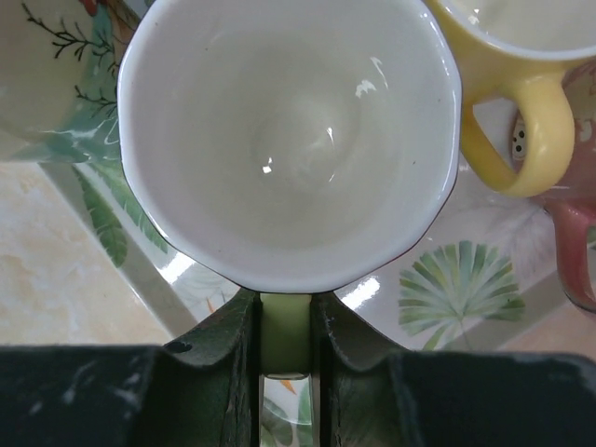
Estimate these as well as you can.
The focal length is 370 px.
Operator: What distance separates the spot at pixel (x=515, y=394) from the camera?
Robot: Depth: 3 centimeters.
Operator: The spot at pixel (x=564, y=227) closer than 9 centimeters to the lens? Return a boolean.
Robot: false
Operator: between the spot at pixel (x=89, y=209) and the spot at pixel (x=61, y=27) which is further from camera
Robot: My answer is the spot at pixel (x=89, y=209).
